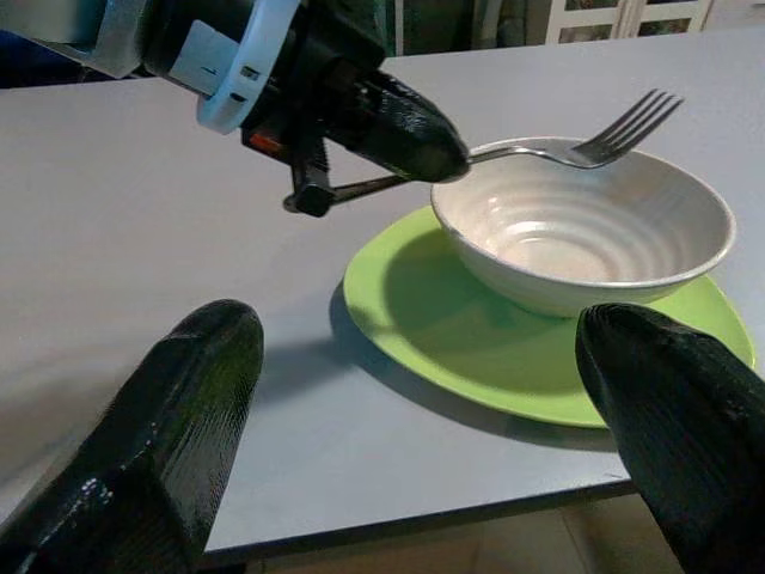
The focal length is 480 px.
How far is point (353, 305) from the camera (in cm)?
26.8
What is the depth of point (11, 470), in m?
0.210
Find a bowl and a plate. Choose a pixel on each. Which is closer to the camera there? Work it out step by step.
Bowl: at (564, 239), depth ~ 30.0 cm
Plate: at (495, 353), depth ~ 24.8 cm
Depths: 24.8 < 30.0
Answer: plate
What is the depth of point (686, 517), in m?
0.070
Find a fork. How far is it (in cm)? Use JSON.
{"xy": [604, 148], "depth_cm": 27.4}
